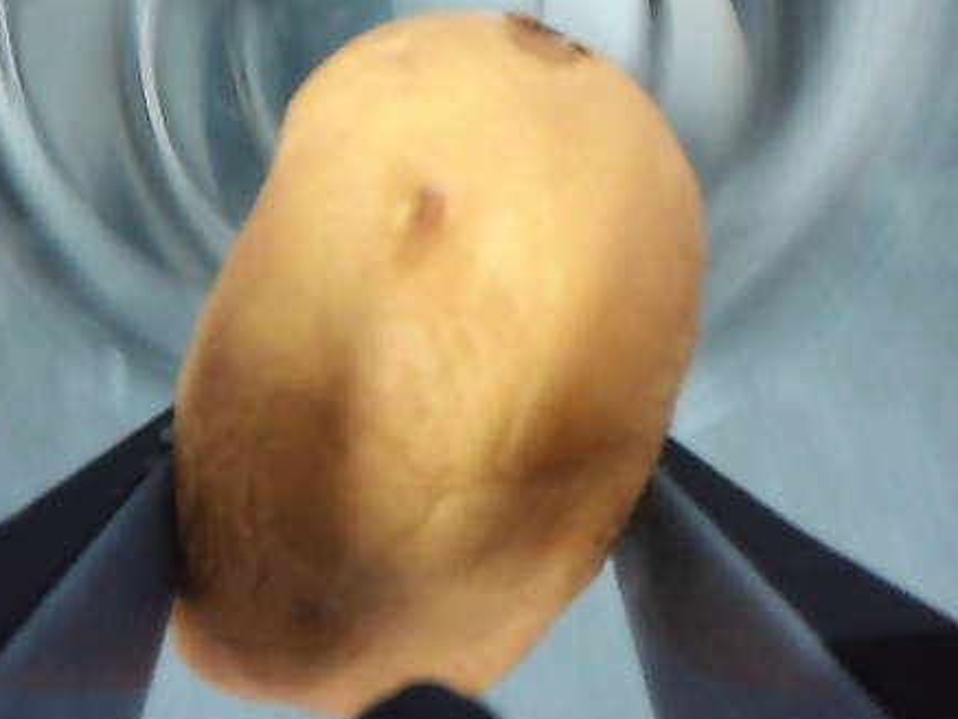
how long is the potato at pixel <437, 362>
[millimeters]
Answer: 74
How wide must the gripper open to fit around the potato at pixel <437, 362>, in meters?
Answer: 0.049
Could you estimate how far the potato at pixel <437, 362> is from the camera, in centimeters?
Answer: 8.3
